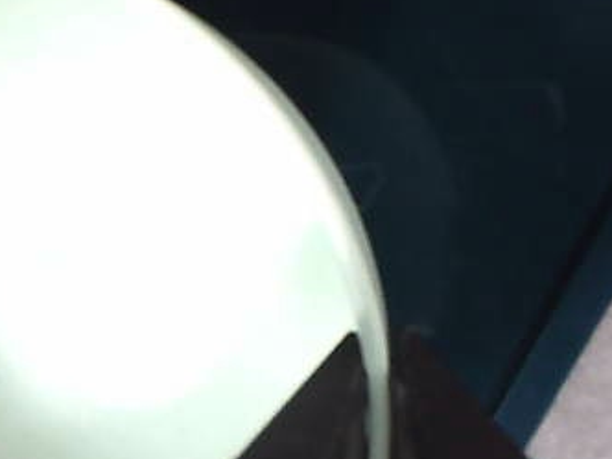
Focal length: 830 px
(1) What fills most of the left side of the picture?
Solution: It is a very bright white object with a smooth, curved rim, like a bowl or plate.
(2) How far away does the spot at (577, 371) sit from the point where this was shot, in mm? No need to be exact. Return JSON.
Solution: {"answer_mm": 191}
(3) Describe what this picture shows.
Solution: A blurry close-up of a bright white, round-edged object in front of a dark blue surface, with a dark shape at the bottom and a pale patch in the lower right corner.
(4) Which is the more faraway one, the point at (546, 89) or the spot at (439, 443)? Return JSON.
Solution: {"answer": "point at (546, 89)"}
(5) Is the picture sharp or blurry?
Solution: Blurry
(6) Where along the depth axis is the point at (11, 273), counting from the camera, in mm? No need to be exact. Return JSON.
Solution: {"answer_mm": 174}
